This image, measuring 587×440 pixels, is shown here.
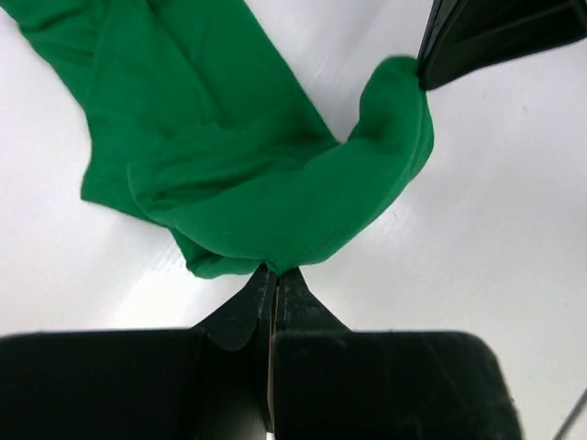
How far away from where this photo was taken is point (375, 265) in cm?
33.1

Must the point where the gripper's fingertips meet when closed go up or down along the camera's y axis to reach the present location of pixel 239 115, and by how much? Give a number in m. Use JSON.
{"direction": "up", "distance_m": 0.108}

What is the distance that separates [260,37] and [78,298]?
10.31 inches

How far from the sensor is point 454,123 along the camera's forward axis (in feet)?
1.102

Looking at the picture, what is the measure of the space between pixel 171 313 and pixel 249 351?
26.9cm

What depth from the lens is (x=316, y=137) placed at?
30.4cm

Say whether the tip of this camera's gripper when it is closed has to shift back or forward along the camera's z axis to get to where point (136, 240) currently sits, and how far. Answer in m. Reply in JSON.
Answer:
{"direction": "forward", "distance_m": 0.145}

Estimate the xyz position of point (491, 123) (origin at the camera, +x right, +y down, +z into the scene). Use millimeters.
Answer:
(188, -98, 342)

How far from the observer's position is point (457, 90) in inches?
13.15

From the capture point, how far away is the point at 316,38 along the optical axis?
309 mm

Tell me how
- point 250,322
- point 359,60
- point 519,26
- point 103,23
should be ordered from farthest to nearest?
point 359,60 > point 103,23 > point 519,26 > point 250,322

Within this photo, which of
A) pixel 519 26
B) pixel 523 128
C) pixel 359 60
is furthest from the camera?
pixel 523 128

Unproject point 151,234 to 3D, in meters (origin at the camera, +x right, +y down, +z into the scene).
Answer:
(-0.120, 0.007, 0.296)

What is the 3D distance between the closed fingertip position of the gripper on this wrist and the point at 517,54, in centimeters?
15.1

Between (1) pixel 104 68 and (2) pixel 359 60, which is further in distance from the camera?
(2) pixel 359 60

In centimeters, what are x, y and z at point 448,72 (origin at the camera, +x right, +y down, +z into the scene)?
(8.2, -8.2, 19.1)

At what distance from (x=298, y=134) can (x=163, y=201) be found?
123 mm

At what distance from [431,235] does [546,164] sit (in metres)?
0.142

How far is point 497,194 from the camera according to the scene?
0.348m

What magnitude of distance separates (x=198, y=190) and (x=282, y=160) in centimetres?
7.3

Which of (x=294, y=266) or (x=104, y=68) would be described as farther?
(x=104, y=68)

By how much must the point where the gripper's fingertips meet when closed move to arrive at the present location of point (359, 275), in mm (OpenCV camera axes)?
(64, 30, 180)

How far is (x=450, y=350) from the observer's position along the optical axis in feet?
0.106

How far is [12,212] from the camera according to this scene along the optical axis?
0.911ft

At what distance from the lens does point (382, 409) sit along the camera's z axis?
1.15 inches

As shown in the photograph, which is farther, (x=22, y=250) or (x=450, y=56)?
(x=22, y=250)

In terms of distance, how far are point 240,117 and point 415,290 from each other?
0.734ft
